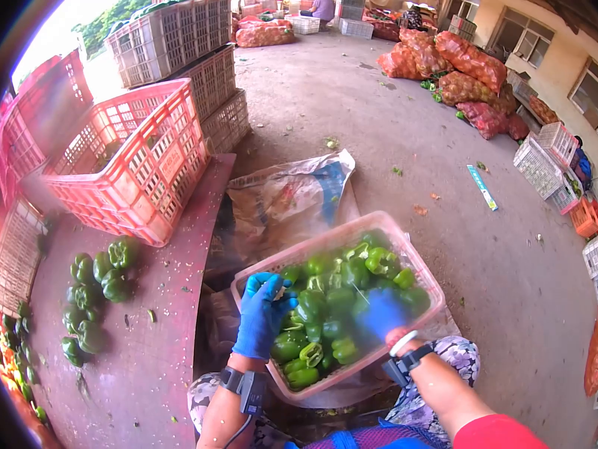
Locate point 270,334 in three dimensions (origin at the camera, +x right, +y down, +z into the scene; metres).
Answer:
(-0.049, 0.174, 0.335)

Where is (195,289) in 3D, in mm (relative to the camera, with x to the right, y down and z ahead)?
(-239, 142, 472)

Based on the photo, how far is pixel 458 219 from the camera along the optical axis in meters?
1.019

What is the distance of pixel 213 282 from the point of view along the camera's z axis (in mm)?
752

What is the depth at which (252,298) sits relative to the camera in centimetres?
36.1

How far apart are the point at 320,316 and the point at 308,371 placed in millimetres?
146

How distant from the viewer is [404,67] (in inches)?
71.92

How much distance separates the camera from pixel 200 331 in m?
0.680

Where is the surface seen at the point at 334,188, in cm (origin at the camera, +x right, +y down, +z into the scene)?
(16.5, -16.7, 106.0)

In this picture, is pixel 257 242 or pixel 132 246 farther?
pixel 257 242

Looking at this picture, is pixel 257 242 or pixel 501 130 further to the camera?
pixel 501 130

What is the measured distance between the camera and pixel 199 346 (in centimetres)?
66.9

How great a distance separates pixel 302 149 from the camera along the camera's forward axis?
47.51 inches

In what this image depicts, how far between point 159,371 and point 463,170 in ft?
5.896

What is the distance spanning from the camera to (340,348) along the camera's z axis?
0.511 m

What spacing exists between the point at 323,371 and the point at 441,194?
3.614 feet

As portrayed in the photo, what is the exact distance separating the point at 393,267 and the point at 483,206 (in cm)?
100.5

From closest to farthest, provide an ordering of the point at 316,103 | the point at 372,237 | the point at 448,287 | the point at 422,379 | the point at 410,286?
the point at 422,379, the point at 410,286, the point at 372,237, the point at 448,287, the point at 316,103

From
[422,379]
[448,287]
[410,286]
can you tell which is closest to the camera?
[422,379]

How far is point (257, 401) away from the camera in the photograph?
0.241 meters

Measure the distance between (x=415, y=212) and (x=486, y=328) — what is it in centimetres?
68.5

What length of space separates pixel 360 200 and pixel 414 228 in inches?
11.54

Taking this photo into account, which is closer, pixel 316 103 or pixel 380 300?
pixel 380 300
